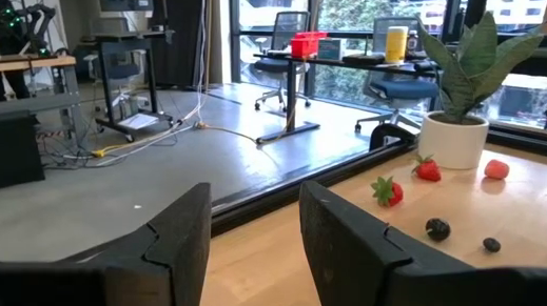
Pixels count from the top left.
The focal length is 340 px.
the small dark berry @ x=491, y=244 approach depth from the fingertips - 0.209 m.
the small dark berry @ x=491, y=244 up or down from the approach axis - Down.
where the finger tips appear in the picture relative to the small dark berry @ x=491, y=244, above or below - Above.
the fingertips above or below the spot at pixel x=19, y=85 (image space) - Below.
